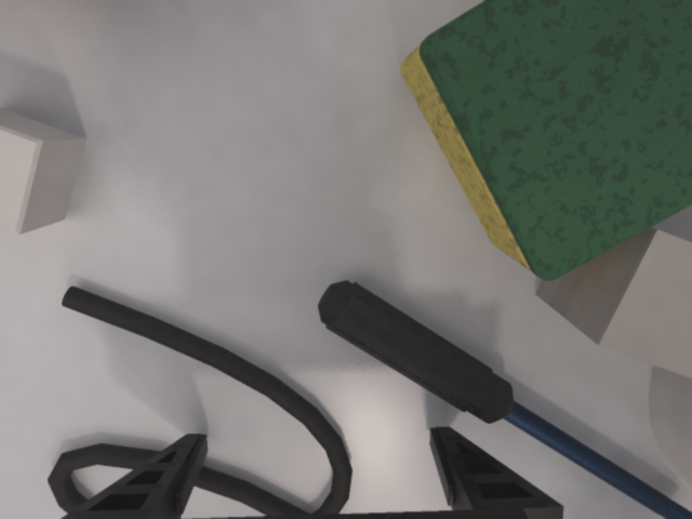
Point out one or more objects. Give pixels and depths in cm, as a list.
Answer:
- block (633,300): 11.2 cm
- screwdriver (464,382): 14.1 cm
- sponge (562,120): 10.3 cm

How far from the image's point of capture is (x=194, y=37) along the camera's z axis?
0.132 meters

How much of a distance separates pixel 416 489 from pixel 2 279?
0.447ft

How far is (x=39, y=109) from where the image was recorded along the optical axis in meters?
0.135

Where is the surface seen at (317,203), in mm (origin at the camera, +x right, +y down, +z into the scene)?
(-8, -15, 143)

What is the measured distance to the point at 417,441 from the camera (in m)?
0.161

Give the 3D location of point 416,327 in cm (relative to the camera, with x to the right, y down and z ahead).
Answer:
(1.9, 1.8, 14.2)

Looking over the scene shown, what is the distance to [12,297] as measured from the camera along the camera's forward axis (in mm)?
147

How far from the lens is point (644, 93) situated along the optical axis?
4.00 inches

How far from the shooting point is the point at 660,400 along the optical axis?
0.153m

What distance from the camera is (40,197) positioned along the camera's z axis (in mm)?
124

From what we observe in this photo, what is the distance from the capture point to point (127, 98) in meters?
0.135

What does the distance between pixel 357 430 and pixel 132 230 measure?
0.087 m
